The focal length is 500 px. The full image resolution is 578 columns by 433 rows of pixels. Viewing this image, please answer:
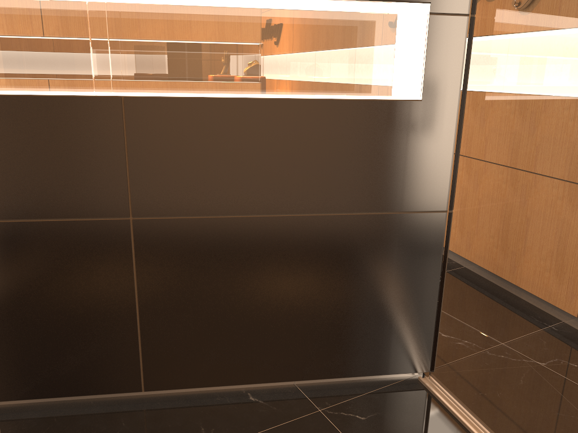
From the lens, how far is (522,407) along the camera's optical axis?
6.62ft

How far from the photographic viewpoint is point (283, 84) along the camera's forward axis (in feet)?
6.97

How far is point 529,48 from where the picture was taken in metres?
1.85

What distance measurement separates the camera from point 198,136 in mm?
2130

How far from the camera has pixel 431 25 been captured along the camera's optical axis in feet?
7.03

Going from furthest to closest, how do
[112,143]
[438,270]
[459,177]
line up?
[438,270], [459,177], [112,143]

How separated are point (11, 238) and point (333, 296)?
4.80ft

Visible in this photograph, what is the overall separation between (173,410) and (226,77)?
156 cm

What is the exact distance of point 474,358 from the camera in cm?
227

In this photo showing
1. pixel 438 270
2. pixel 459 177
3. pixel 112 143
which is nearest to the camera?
pixel 112 143

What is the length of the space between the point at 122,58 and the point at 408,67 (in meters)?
1.20

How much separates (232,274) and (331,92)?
3.07ft

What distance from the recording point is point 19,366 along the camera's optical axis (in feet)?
7.54

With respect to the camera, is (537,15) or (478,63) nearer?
(537,15)

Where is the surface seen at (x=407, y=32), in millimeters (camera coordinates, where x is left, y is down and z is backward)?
(-509, -786, -2142)

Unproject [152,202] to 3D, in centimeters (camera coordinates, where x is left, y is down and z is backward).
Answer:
(59, -6, -218)

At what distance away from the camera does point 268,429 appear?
7.43 feet

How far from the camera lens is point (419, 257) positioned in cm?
244

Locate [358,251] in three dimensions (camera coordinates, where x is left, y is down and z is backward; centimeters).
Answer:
(-33, 17, -239)

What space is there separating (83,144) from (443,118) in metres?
1.57

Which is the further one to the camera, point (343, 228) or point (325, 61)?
point (343, 228)

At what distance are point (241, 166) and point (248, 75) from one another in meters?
0.39

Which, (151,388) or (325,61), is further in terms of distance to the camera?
(151,388)
